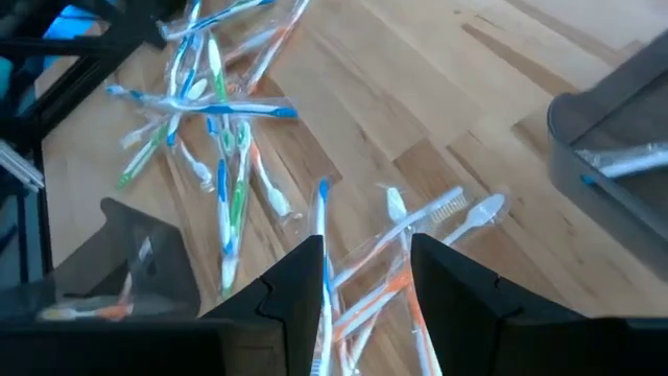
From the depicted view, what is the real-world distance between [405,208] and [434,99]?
0.349ft

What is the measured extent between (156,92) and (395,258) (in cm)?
43.1

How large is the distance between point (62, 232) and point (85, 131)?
16.9 centimetres

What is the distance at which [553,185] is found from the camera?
25.0 cm

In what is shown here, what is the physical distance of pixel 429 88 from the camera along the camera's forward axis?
317 millimetres

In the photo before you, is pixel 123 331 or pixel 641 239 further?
pixel 641 239

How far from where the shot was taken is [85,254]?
1.224ft

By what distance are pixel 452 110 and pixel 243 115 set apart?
8.87 inches

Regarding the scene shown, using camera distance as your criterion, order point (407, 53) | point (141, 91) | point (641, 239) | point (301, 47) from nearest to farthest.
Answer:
1. point (641, 239)
2. point (407, 53)
3. point (301, 47)
4. point (141, 91)

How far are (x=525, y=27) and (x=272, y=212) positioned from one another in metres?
0.291

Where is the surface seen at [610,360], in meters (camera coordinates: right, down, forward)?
(0.030, 0.019, 0.037)

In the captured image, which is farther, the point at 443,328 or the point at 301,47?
the point at 301,47

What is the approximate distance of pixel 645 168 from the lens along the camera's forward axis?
219 millimetres

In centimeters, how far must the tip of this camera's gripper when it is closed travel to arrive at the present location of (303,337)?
4.4

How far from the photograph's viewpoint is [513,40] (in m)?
0.299

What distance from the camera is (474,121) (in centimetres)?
29.0

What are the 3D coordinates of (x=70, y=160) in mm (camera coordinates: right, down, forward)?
(-432, -43, 533)

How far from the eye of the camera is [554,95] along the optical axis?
0.270 metres

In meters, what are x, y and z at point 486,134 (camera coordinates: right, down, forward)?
(0.123, -0.045, 0.282)

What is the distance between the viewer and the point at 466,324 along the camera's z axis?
69 mm

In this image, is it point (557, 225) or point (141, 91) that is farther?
point (141, 91)

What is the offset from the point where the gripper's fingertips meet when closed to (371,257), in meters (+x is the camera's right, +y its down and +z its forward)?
(0.015, 0.041, 0.176)

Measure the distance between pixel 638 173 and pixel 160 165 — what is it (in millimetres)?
486

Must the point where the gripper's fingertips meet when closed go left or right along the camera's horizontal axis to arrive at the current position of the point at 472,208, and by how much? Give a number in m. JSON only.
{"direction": "right", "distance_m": 0.089}

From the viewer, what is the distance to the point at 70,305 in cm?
38.0

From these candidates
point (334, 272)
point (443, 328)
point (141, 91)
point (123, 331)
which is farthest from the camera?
point (141, 91)

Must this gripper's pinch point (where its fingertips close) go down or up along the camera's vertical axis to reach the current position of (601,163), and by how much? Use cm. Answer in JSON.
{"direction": "up", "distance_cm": 3.5}
